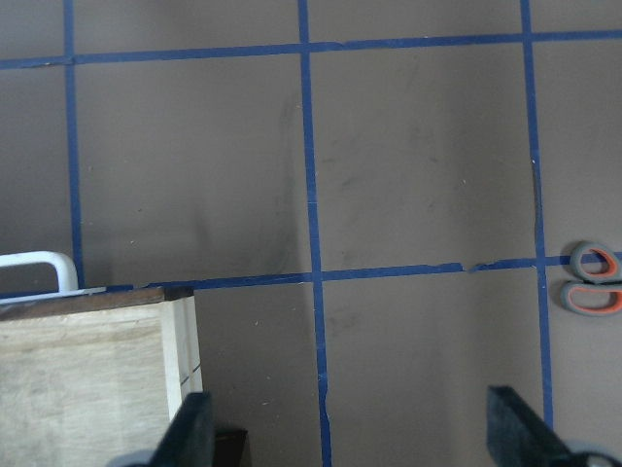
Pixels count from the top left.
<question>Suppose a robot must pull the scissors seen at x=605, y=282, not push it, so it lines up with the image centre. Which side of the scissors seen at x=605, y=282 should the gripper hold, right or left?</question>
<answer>Left.</answer>
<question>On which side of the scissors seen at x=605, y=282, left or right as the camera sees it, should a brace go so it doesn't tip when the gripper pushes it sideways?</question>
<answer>Right.</answer>
